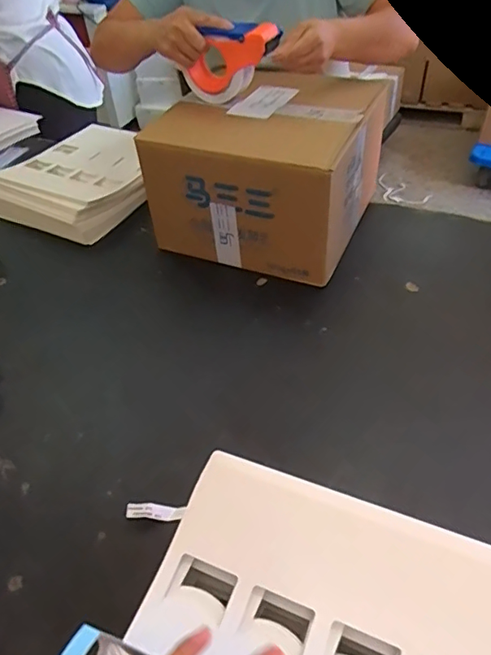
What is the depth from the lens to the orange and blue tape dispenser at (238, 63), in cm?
82.0
